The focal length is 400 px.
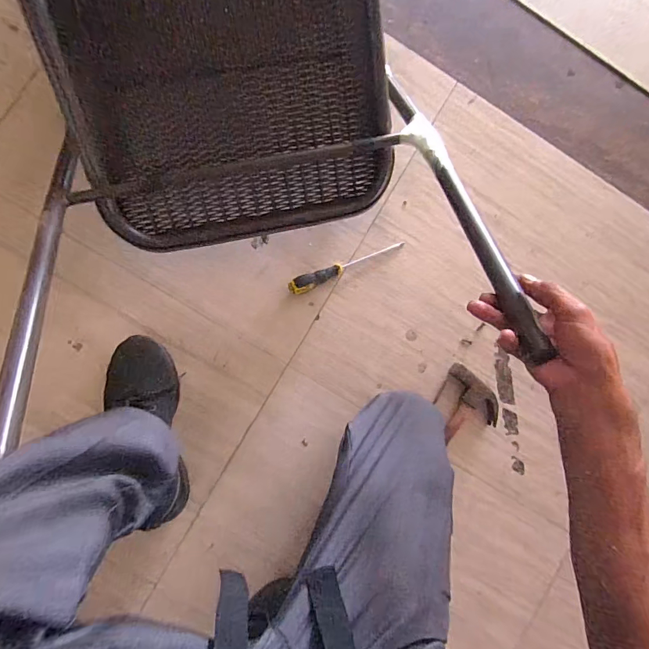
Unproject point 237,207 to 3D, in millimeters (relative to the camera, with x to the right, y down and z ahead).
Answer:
(-131, -176, 598)

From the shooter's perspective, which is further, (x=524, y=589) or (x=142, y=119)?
(x=524, y=589)

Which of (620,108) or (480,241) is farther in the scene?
(620,108)

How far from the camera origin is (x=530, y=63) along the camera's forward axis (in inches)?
28.65

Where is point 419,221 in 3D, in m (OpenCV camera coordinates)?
(0.164, -0.178, 0.688)

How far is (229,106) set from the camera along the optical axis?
54.5cm

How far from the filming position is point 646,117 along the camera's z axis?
29.66 inches

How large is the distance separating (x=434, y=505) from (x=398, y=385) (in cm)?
21.9

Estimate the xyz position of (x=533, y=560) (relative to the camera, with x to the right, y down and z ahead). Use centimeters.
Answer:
(35.2, 39.8, 67.7)

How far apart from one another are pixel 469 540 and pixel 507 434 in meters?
0.192

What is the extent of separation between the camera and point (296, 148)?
0.584 metres

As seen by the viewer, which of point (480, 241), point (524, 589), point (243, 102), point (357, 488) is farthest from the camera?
point (524, 589)

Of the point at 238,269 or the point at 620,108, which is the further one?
the point at 620,108

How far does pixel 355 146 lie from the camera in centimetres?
59.2

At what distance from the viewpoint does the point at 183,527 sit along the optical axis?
0.627 metres

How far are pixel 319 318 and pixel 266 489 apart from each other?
0.291m

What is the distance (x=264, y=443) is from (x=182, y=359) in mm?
189

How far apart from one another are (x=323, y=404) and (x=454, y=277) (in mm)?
310

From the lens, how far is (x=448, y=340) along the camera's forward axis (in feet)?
2.241

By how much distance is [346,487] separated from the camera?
1.651ft

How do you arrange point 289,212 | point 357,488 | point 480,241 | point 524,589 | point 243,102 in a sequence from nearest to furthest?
point 480,241 → point 357,488 → point 243,102 → point 289,212 → point 524,589

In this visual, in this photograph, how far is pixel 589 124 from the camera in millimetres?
752

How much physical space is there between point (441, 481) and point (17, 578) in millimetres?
439
